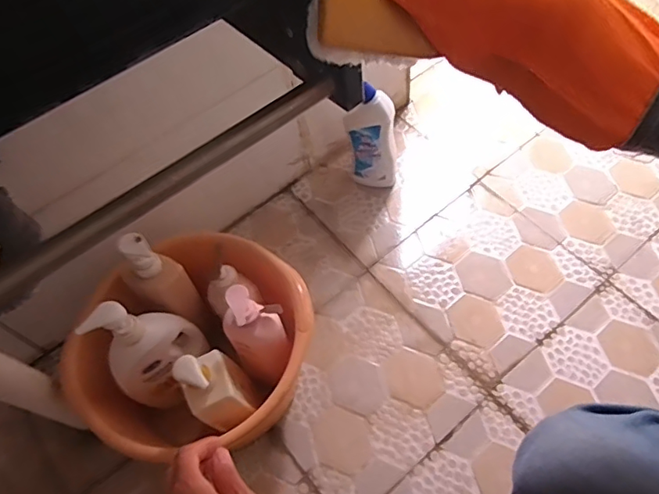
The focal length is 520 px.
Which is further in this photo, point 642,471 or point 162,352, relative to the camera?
point 162,352

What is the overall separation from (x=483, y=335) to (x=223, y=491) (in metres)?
0.59

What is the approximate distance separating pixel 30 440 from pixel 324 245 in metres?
0.60

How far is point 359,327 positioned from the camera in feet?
3.00

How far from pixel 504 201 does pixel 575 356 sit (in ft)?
1.10

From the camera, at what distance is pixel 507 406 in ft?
2.72

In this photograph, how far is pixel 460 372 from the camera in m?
0.86

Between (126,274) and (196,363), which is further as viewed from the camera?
(126,274)

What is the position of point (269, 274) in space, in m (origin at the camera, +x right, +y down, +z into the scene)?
(-0.093, 0.043, 0.804)

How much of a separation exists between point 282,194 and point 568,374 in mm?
638

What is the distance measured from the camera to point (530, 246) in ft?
3.19

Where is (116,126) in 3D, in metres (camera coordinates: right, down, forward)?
(-0.313, -0.178, 0.773)

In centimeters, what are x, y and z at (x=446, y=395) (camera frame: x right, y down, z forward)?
(19.4, 24.6, 84.8)

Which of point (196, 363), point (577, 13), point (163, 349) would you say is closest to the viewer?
point (577, 13)

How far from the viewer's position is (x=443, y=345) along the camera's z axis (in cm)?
89.1

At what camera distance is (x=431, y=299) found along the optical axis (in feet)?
3.07

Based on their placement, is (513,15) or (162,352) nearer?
(513,15)

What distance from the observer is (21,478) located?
0.84m

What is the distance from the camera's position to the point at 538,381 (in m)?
0.84

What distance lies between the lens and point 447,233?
1.00 m

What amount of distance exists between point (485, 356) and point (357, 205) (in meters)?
0.39

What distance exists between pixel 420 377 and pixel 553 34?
0.69 metres

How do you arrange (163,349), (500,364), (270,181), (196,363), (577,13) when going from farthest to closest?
(270,181), (500,364), (163,349), (196,363), (577,13)
